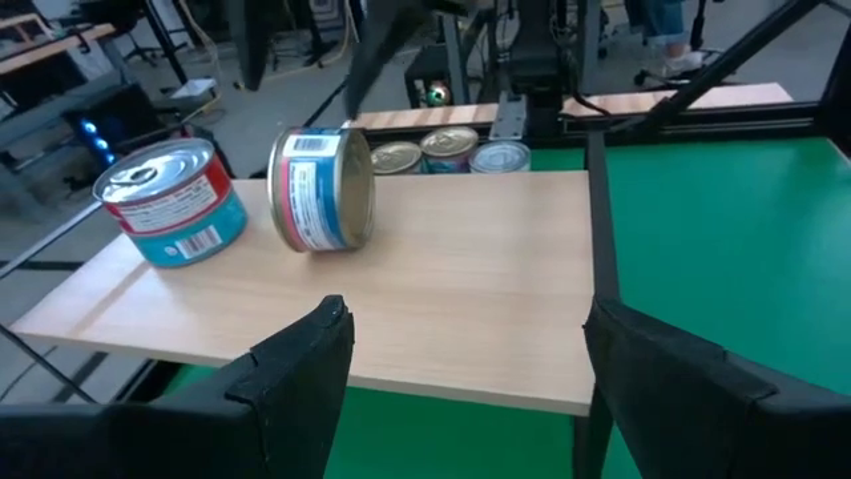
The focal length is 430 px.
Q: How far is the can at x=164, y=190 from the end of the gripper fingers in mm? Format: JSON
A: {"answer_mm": 271}
